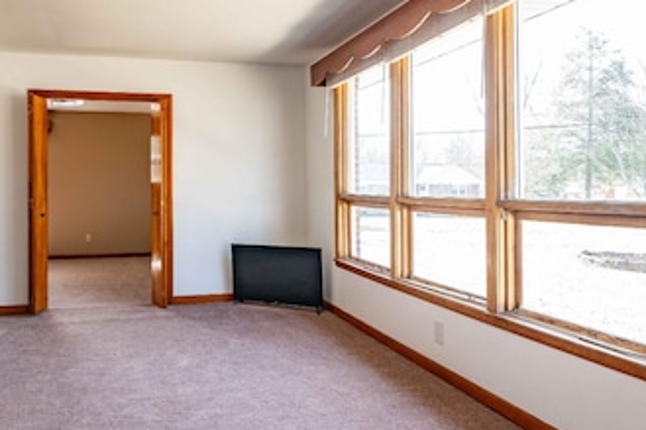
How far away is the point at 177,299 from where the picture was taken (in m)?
5.14

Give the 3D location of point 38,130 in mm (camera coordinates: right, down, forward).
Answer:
(-2484, -733, 4490)

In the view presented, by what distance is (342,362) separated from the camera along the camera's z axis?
3.63 metres

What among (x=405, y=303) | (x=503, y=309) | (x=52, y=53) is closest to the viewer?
(x=503, y=309)

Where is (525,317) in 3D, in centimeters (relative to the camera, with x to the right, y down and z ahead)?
(95, 48, 283)

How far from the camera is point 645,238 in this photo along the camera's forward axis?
225cm

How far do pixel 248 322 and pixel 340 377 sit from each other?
140cm

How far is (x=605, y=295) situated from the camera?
8.06 ft

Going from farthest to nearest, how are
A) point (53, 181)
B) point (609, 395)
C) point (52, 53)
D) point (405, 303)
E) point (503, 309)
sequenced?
point (53, 181) → point (52, 53) → point (405, 303) → point (503, 309) → point (609, 395)

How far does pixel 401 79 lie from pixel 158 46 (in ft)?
6.87

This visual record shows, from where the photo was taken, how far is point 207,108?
517 centimetres

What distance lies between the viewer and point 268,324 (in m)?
4.50

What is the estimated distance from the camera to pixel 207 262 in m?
5.24

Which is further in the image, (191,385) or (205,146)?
(205,146)

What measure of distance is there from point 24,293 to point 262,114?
8.99ft

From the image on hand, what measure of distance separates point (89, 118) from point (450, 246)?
6.65 m

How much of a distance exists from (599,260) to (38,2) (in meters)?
3.44

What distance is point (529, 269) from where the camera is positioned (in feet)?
9.39

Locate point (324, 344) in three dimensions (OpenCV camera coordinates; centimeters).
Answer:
(-1, 91, 402)

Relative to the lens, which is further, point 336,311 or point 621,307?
point 336,311

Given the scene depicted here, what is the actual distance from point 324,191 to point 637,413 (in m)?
3.24

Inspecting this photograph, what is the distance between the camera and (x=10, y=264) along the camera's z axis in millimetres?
4645

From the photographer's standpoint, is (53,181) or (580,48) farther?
(53,181)
